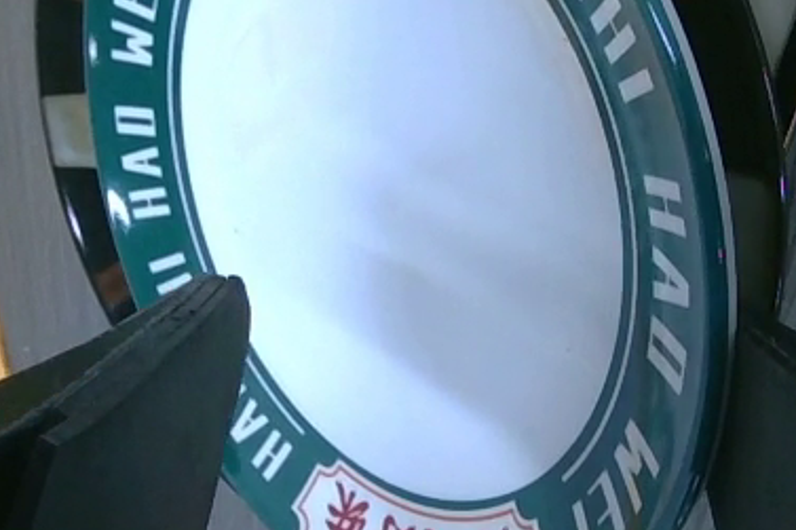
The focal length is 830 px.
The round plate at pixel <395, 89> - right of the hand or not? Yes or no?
no
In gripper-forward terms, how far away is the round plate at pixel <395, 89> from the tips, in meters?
0.052 meters
